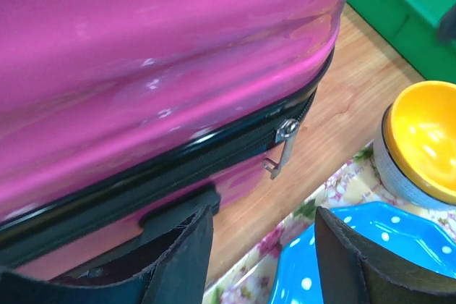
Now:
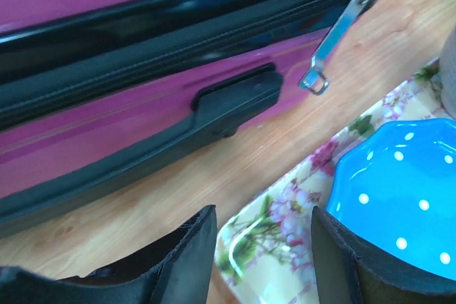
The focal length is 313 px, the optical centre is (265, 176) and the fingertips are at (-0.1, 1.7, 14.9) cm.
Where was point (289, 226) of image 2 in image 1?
out of view
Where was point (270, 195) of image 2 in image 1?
[220, 286]
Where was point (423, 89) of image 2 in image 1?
[363, 167]
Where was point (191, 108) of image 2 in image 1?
[140, 226]
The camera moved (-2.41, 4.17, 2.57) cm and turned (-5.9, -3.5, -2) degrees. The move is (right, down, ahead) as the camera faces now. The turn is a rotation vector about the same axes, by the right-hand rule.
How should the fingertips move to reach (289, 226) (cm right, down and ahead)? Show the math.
Same point in image 1: out of view, so can't triangulate
Depth by eye ≈ 21.2 cm
Right of the camera = (x − centre x) × depth ÷ focal length = (289 − 265) × 21.2 ÷ 313 = 1.6 cm
Down from the camera = (y − centre y) × depth ÷ focal length = (226 − 176) × 21.2 ÷ 313 = 3.4 cm
From the fingertips = (right, down, depth) − fingertips = (1.6, 3.4, 21.2) − (-0.1, 1.7, 14.9) = (1.7, 1.7, 6.3) cm
Between the fingers? no
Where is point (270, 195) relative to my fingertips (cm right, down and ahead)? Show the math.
Same point in image 1: (220, 286)
Lens distortion: small
Without the rotation = (220, 286) rotated by (5.9, 3.5, 2) degrees = (237, 249)
Disparity in y = 249 − 195 = 54 px
Pixels from centre = 249 − 176 = 73 px
Depth = (focal length × move down − pixels from centre × move ahead) ÷ disparity = (313 × 4.17 − 73 × 2.57) ÷ 54 = (1305.21 − 187.61) ÷ 54 = 1117.6 ÷ 54 = 20.7 cm
Right of the camera = (x − centre x) × depth ÷ focal length = (270 − 265) × 20.7 ÷ 313 = 0.3 cm
Down from the camera = (y − centre y) × depth ÷ focal length = (195 − 176) × 20.7 ÷ 313 = 1.3 cm
From the fingertips = (right, down, depth) − fingertips = (0.3, 1.3, 20.7) − (-0.1, 1.7, 14.9) = (0.4, -0.4, 5.8) cm
Between the fingers? no
